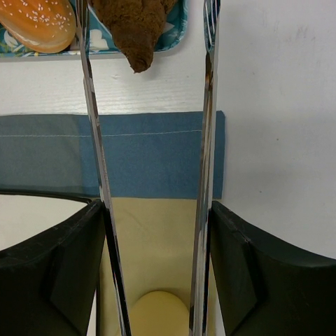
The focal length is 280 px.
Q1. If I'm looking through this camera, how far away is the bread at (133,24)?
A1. 20.5cm.

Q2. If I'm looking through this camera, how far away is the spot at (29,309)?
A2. 6.2cm.

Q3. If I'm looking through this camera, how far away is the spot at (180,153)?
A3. 26.1cm.

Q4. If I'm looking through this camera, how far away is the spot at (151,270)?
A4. 27.7cm.

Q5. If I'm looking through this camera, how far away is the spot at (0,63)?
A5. 26.1cm.

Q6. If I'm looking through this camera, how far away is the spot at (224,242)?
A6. 10.4cm.

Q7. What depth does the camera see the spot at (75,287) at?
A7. 9.3cm.

